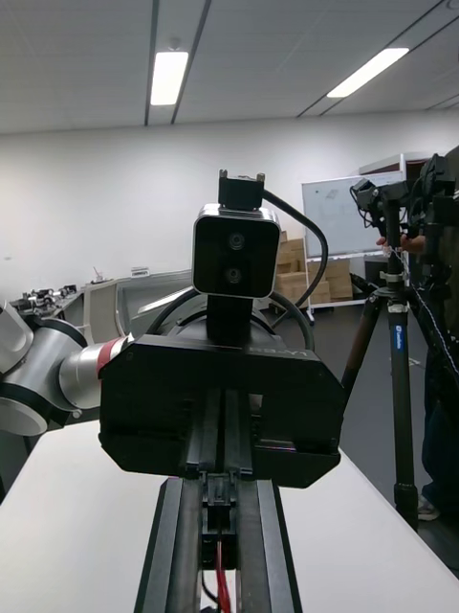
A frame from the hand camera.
the spot at pixel (x=337, y=117) z distance from camera ... 17 ft.
more distant of the spot at pixel (x=135, y=42) / the spot at pixel (x=295, y=364) ... The spot at pixel (x=135, y=42).
the spot at pixel (x=318, y=88) camera depth ... 14 ft.
the spot at pixel (x=79, y=525) distance to camera ... 2 ft.
the spot at pixel (x=295, y=364) distance from the spot at pixel (x=135, y=42) ... 11 ft.
the spot at pixel (x=46, y=69) observed depth ... 10 ft.
